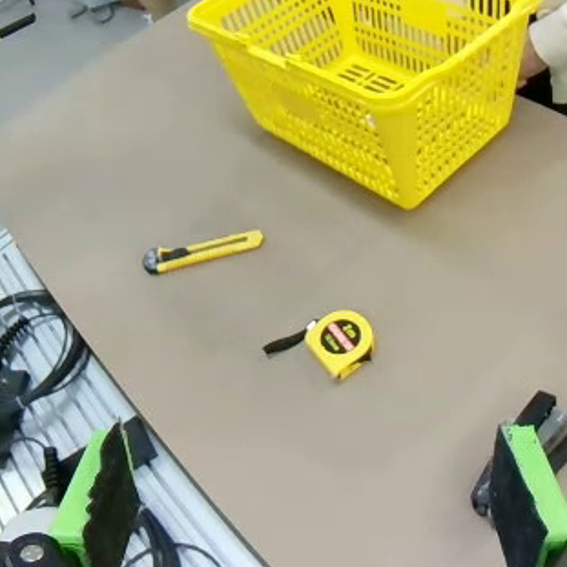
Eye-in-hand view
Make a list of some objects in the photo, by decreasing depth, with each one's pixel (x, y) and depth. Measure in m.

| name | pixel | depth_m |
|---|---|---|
| yellow utility knife | [157, 261] | 0.748 |
| yellow tape measure | [341, 341] | 0.612 |

